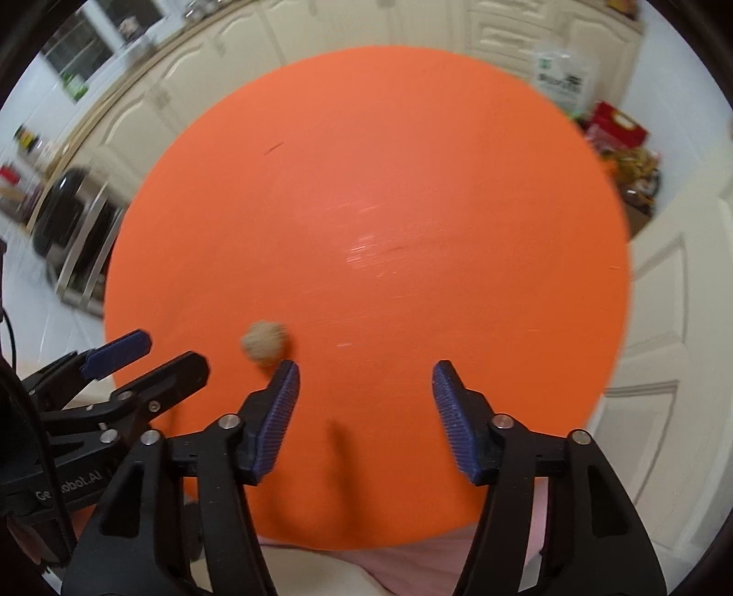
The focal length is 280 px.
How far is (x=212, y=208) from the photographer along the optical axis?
24.2 centimetres

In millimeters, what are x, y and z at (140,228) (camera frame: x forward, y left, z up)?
(270, 285, 85)

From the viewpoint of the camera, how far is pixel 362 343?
0.562 feet

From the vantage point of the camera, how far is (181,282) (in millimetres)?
219

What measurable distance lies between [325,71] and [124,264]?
0.367m

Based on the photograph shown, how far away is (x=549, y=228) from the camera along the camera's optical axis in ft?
0.560

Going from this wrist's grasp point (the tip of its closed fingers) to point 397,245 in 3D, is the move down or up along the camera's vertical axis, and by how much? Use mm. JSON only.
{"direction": "up", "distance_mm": 70}

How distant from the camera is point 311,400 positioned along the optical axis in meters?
0.165

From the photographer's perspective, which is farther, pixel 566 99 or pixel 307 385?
pixel 566 99

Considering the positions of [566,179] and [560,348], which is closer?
[560,348]

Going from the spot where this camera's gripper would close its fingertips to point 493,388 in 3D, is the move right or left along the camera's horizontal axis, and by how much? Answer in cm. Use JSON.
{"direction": "right", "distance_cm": 7.4}

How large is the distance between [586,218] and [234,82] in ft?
6.323

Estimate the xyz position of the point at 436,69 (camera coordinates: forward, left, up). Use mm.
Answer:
(259, -90, 278)

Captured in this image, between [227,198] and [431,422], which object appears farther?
[227,198]

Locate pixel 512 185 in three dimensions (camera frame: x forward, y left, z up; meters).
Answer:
(0.188, -0.116, 0.086)

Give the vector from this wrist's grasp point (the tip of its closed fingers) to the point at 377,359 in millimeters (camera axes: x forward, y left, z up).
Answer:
(37, -7, -2)

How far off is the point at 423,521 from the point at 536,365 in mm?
117

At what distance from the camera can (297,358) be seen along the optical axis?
0.176 meters

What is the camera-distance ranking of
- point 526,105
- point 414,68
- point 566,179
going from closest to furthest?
point 566,179
point 526,105
point 414,68

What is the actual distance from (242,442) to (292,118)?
1.030 feet

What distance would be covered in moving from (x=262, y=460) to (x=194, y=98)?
179.5cm

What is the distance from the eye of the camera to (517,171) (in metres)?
0.191

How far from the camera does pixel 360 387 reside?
0.163 m

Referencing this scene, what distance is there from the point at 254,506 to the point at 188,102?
177.2 centimetres

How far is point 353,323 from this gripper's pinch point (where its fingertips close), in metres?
0.052

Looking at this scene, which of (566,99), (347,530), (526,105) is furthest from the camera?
(566,99)

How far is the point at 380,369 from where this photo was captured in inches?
6.46
